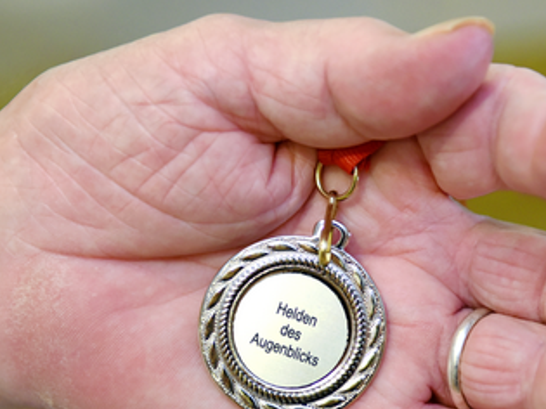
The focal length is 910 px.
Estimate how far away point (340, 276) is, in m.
0.20
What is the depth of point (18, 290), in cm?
20.8
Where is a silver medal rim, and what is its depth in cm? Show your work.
Pixel: (344, 370)
Edge pixels: (210, 286), (375, 371)
Span in the image = sqrt((375 - 210)**2 + (371 - 286)**2) = 186 px
Physical span ~ 4.0 cm
Distance from the camera = focal length * physical span / span in the image = 910 * 4.0 / 186 = 19.6 cm
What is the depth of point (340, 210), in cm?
20.3
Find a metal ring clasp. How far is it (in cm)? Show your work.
Pixel: (328, 231)
Edge pixels: (318, 168), (323, 266)
Span in the image = sqrt((323 - 318)**2 + (266 - 168)**2) = 98 px
Physical span ~ 2.1 cm
Distance from the camera = focal length * physical span / span in the image = 910 * 2.1 / 98 = 19.5 cm
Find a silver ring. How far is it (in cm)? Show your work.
Pixel: (458, 357)
Edge pixels: (456, 408), (474, 311)
Span in the image = sqrt((474 - 456)**2 + (408 - 311)**2) = 99 px
Physical span ~ 2.1 cm
Distance from the camera = focal length * physical span / span in the image = 910 * 2.1 / 99 = 19.3 cm
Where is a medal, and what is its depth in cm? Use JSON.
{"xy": [293, 323], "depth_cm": 20.0}
